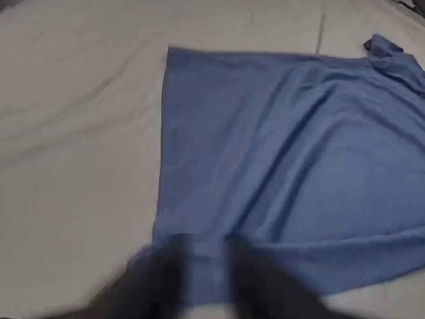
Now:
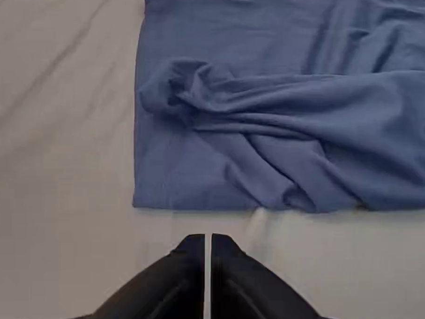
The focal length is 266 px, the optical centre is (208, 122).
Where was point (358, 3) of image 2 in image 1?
[310, 68]
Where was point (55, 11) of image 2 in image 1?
[97, 49]
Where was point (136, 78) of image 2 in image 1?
[163, 101]
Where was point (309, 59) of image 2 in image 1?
[269, 103]
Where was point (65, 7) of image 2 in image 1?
[105, 48]
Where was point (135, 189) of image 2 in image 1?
[162, 159]
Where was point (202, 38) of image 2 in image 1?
[205, 84]
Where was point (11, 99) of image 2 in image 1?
[66, 102]
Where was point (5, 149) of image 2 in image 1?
[64, 132]
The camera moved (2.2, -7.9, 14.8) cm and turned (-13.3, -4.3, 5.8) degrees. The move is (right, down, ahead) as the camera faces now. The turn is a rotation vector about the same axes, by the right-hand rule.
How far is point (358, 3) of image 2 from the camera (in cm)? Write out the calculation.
Same point in image 1: (310, 68)
Lens distortion: too large to triangulate
Depth: about 28.8 cm
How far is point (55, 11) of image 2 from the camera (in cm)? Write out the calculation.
Same point in image 1: (97, 49)
Lens distortion: too large to triangulate
Depth: about 36.9 cm
